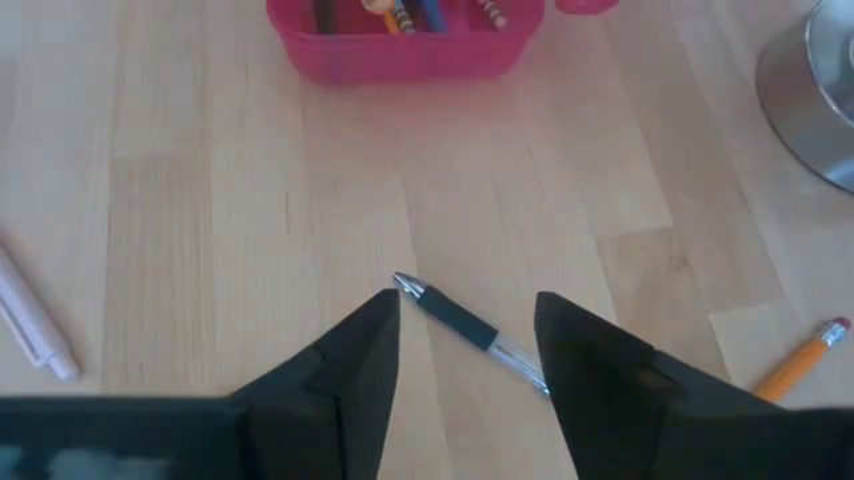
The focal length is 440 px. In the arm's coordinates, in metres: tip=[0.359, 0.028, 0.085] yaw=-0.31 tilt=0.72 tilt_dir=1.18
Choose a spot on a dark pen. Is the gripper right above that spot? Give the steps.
Dark pen: at (478, 332)
Spot straight below the gripper: (434, 351)
Offset right in the image ≈ 0.019 m
Offset up in the image ≈ 0.008 m
Image right, in the arm's axes = (cos(yaw), sin(yaw)) = (cos(-0.31), sin(-0.31)) = (0.952, -0.305)
Image up, in the arm's axes = (-sin(yaw), cos(yaw)) = (0.305, 0.952)
Move = offset right × image right + offset up × image up = 0.019 × (0.952, -0.305) + 0.008 × (0.305, 0.952) = (0.021, 0.002) m
New position = tip + move = (0.359, 0.028) + (0.021, 0.002) = (0.380, 0.030) m
Distance to move = √(0.021² + 0.002²) = 0.021 m
Lined up (within 0.02 m)? 0.021 ≥ 0.02, so no
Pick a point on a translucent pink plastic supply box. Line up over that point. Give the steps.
Translucent pink plastic supply box: at (363, 55)
Spot straight below the gripper: (434, 351)
Offset right in the image ≈ -0.038 m
Offset up in the image ≈ 0.140 m
Image right, in the arm's axes = (cos(yaw), sin(yaw)) = (cos(-0.31), sin(-0.31)) = (0.952, -0.305)
Image up, in the arm's axes = (-sin(yaw), cos(yaw)) = (0.305, 0.952)
Move = offset right × image right + offset up × image up = -0.038 × (0.952, -0.305) + 0.140 × (0.305, 0.952) = (0.007, 0.145) m
New position = tip + move = (0.359, 0.028) + (0.007, 0.145) = (0.366, 0.173) m
Distance to move = √(0.007² + 0.145²) = 0.145 m
Lined up before the move (within 0.02 m)? 0.145 ≥ 0.02, so no
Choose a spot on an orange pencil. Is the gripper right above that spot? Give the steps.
Orange pencil: at (802, 362)
Spot straight below the gripper: (434, 351)
Offset right in the image ≈ 0.178 m
Offset up in the image ≈ -0.003 m
Image right, in the arm's axes = (cos(yaw), sin(yaw)) = (cos(-0.31), sin(-0.31)) = (0.952, -0.305)
Image up, in the arm's axes = (-sin(yaw), cos(yaw)) = (0.305, 0.952)
Move = offset right × image right + offset up × image up = 0.178 × (0.952, -0.305) + (-0.003) × (0.305, 0.952) = (0.169, -0.057) m
New position = tip + move = (0.359, 0.028) + (0.169, -0.057) = (0.528, -0.029) m
Distance to move = √(0.169² + (-0.057)²) = 0.178 m
Lined up (within 0.02 m)? 0.178 ≥ 0.02, so no
